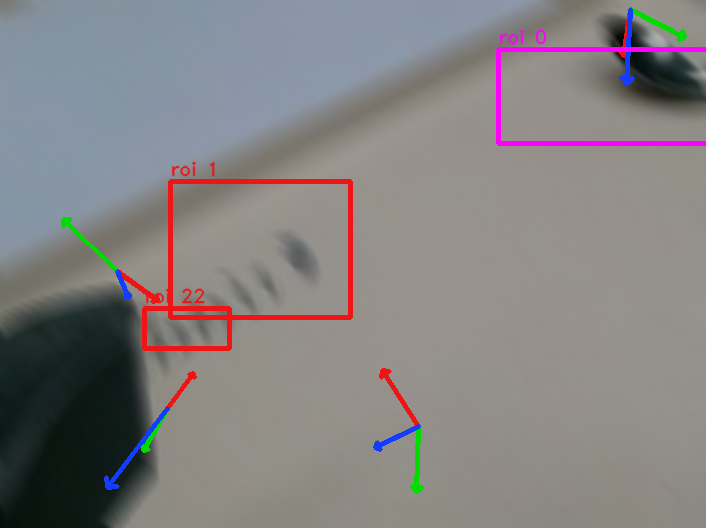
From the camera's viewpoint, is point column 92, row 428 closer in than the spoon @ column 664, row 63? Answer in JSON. {"estimate": true}
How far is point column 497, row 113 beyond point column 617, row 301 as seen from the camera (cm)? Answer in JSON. {"estimate_cm": 9.4}
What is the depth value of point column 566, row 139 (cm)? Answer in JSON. {"estimate_cm": 30.5}
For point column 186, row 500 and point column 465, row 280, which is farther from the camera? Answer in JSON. {"estimate": "point column 465, row 280"}
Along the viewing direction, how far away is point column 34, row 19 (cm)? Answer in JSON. {"estimate_cm": 44.1}
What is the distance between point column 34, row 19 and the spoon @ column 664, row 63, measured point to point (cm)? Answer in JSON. {"estimate_cm": 32.5}
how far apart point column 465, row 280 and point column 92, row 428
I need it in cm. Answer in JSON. {"estimate_cm": 17.7}
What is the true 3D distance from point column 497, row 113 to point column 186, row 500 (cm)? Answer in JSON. {"estimate_cm": 20.4}
